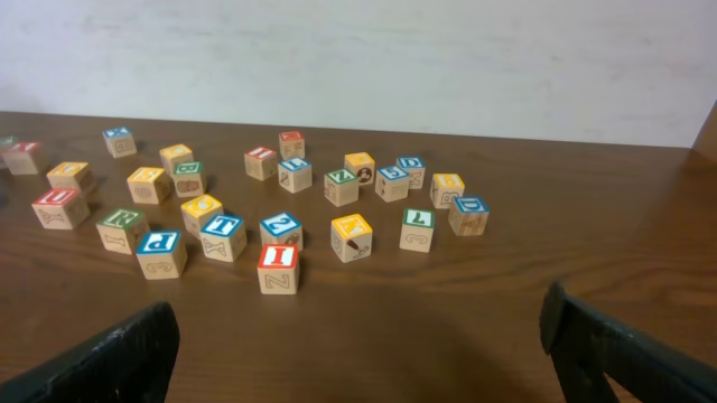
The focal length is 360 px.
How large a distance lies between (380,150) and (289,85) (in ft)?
0.586

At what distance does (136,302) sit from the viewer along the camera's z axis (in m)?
0.291

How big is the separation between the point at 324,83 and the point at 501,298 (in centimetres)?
40.9

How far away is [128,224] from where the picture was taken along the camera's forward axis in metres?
0.326

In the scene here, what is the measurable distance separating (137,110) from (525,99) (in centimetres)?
63.2

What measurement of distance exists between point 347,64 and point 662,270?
0.460m

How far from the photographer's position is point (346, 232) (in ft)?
1.082

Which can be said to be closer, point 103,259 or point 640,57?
point 103,259

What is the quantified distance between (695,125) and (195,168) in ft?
2.489

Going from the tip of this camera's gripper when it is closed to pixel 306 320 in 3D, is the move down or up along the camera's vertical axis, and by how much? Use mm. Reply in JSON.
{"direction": "down", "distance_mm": 60}

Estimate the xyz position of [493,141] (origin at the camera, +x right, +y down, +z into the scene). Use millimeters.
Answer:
(226, -95, 592)

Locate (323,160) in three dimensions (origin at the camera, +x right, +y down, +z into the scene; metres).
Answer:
(-0.044, -0.055, 0.508)

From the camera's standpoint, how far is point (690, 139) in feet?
1.957

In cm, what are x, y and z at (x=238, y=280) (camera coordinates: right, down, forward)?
(-10.2, 7.0, 31.6)

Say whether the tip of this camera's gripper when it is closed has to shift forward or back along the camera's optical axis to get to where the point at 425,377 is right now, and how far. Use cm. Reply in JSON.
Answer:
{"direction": "forward", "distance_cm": 15.3}

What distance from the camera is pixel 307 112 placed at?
593 mm

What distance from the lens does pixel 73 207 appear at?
360 millimetres

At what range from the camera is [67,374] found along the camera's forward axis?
0.060 metres

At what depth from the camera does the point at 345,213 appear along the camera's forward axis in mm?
404

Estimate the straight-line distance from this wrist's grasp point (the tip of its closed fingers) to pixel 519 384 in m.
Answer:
0.208

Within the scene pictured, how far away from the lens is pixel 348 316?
0.289 metres

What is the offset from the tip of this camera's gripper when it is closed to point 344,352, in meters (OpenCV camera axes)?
(-0.007, 0.075, 0.167)

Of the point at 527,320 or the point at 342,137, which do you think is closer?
the point at 527,320

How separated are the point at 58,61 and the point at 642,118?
0.930 meters

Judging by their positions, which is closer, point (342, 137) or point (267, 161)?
point (267, 161)

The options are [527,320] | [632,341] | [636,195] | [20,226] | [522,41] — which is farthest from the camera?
[522,41]

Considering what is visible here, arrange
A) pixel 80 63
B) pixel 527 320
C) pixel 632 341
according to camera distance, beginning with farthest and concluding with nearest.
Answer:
pixel 80 63 > pixel 527 320 > pixel 632 341
